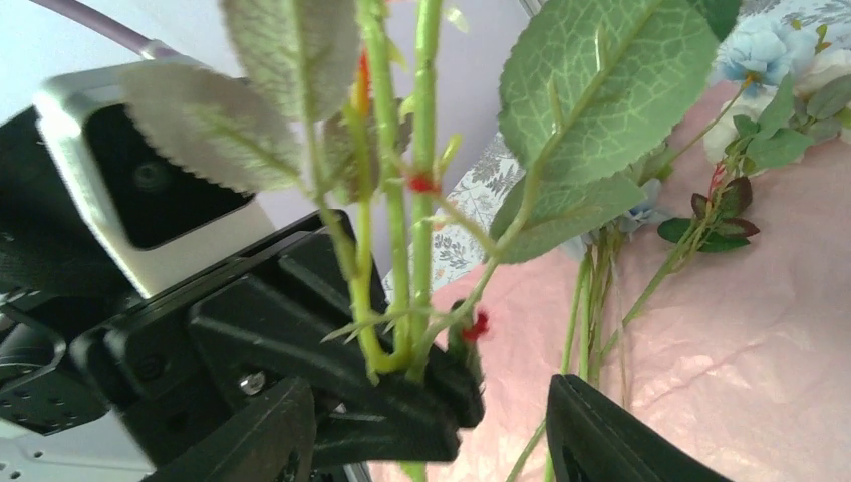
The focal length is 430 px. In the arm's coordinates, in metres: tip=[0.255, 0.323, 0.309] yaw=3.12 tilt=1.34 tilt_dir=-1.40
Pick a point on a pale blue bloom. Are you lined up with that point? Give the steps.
Pale blue bloom: at (767, 52)
Going straight down, the gripper lands at: (459, 412)
Gap right in the image: about 0.179 m
Gap up in the image: about 0.301 m
Image right, in the arm's axes = (cos(yaw), sin(yaw)) = (cos(3.12), sin(3.12)) = (-1.000, 0.022)
Image up, in the arm's axes = (-sin(yaw), cos(yaw)) = (-0.022, -1.000)
Move = gap right * image right + gap up * image up = 0.179 * (-1.000, 0.022) + 0.301 * (-0.022, -1.000) = (-0.186, -0.297) m
Target = tip + move = (0.255, 0.323) + (-0.186, -0.297) = (0.069, 0.026) m
Length of the move = sqrt((-0.186)^2 + (-0.297)^2) = 0.350 m
Lined up (within 0.02 m)? 0.350 >= 0.02, so no
